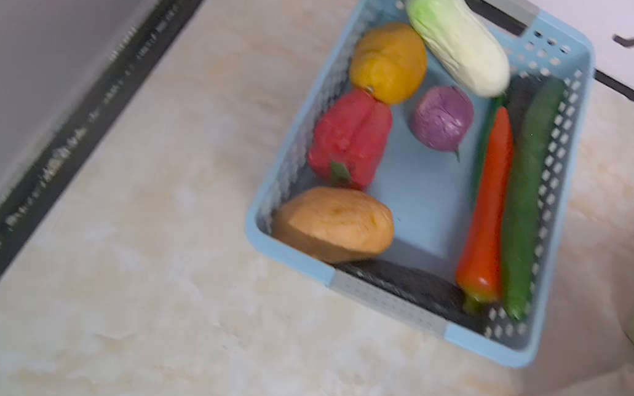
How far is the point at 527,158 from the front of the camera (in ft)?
1.035

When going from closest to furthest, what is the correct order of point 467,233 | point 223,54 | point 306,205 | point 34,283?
point 306,205 → point 34,283 → point 467,233 → point 223,54

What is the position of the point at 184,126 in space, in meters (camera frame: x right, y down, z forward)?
(-0.108, -0.056, 0.375)

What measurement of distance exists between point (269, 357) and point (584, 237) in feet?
1.043

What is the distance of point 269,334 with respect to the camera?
1.062ft

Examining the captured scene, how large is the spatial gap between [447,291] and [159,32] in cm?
34.5

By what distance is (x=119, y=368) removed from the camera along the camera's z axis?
0.310 m

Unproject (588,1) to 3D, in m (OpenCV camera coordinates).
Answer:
(0.307, -0.208, 0.425)

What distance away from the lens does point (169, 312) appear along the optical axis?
12.76 inches

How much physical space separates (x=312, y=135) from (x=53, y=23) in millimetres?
226

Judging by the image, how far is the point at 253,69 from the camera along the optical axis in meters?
0.399

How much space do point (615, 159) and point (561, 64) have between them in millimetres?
130

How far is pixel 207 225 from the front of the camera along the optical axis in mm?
348

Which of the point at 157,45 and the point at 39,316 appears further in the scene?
the point at 157,45

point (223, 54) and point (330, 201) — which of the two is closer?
point (330, 201)

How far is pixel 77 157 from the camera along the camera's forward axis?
367 millimetres

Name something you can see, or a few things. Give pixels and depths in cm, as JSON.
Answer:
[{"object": "blue basket", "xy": [414, 206], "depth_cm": 36.4}, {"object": "white radish", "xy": [461, 43], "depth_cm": 36.0}]

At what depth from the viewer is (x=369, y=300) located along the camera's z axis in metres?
0.256
